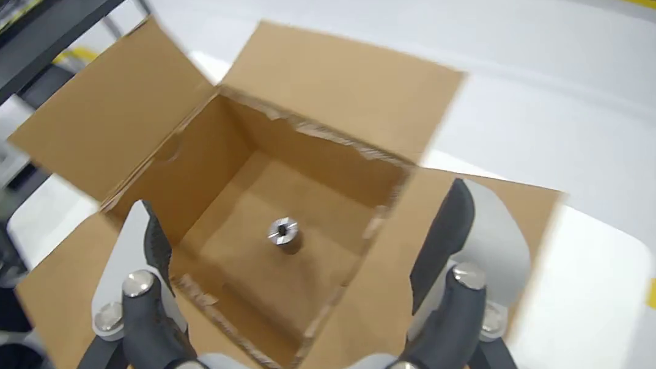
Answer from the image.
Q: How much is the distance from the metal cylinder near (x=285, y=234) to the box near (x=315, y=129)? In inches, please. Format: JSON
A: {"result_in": 6.2}
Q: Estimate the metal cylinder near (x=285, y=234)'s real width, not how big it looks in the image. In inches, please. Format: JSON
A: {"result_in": 2.1}
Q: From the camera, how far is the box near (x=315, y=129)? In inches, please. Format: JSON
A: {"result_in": 14.0}
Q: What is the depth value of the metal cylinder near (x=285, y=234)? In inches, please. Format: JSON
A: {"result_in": 16.4}
